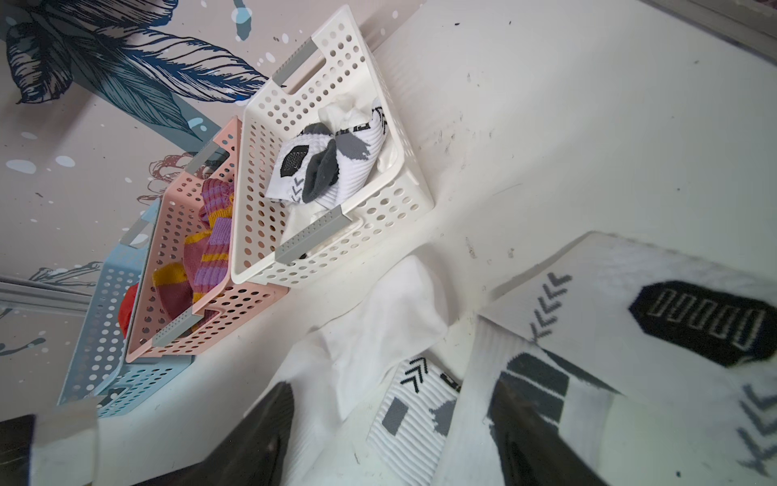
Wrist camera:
- The gripper tips — how far from the grey-patched sock at (479, 378) (mm)? Number only.
= 106
